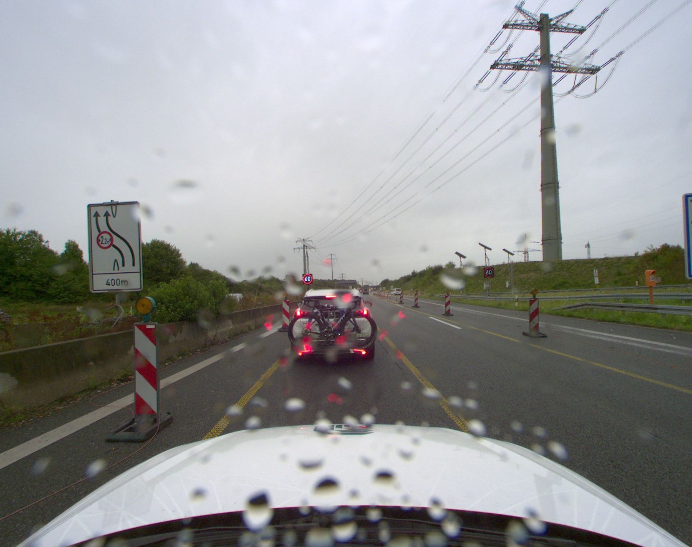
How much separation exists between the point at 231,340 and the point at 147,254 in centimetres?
389

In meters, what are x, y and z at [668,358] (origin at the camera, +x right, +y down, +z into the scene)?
(6.67, 1.75, 7.43)

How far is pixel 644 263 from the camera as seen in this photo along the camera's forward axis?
5261 centimetres

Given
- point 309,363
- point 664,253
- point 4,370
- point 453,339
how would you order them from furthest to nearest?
point 664,253 > point 453,339 > point 309,363 > point 4,370

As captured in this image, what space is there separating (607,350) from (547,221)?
79.9m

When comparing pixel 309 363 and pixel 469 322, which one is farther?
pixel 469 322

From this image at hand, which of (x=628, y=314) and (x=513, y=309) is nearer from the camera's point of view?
(x=628, y=314)

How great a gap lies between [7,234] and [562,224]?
97.6 meters

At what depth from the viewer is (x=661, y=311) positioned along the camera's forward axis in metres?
13.4

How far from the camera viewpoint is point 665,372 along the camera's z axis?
20.1 ft

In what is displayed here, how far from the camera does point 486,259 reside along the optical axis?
3923 cm

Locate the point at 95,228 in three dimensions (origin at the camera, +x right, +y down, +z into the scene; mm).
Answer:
(-5778, -1019, 8105)

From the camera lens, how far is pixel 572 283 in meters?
56.3

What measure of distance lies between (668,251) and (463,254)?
30283 mm

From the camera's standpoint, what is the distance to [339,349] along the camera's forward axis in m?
6.47

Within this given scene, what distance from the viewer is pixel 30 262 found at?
50434mm

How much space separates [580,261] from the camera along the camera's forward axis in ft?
198

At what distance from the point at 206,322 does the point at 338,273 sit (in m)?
5.46

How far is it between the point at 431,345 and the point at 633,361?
13.8 feet

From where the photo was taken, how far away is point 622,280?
5141cm

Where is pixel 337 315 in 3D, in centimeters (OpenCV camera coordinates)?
(-16, 86, 720)

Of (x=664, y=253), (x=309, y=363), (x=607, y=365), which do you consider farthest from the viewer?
(x=664, y=253)
